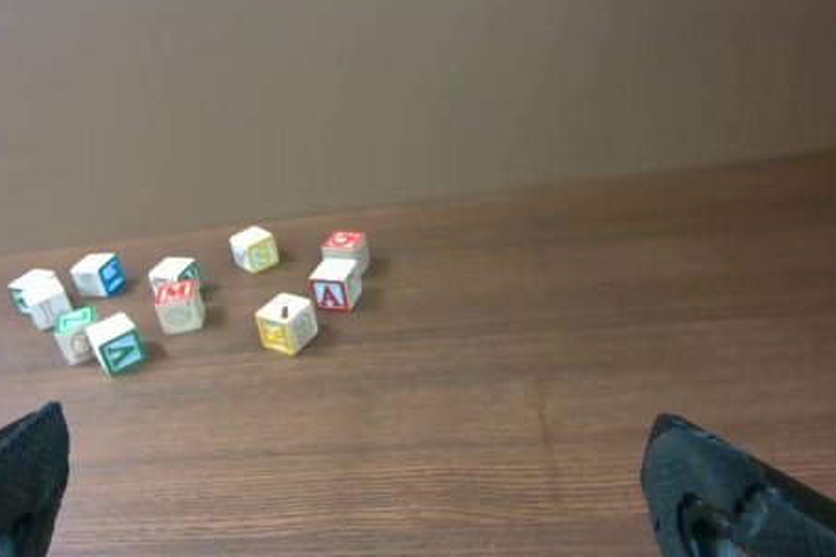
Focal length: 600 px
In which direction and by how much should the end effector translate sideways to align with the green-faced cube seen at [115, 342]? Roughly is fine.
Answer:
Left: 18 centimetres
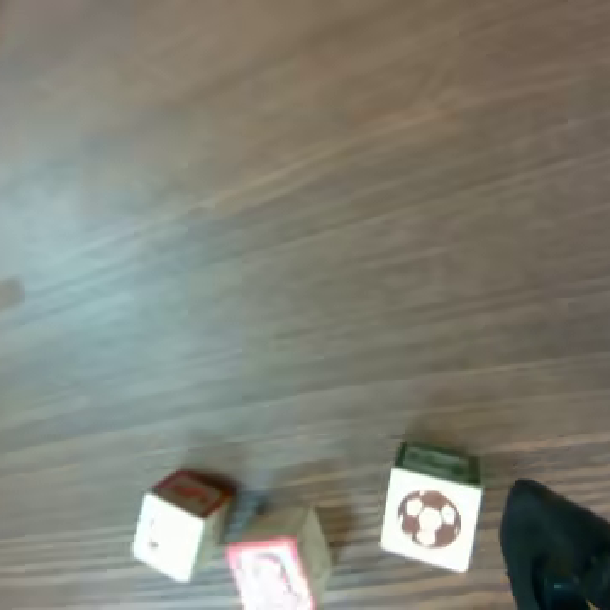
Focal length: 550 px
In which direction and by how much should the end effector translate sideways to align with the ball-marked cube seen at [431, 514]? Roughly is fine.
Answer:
Right: 7 centimetres
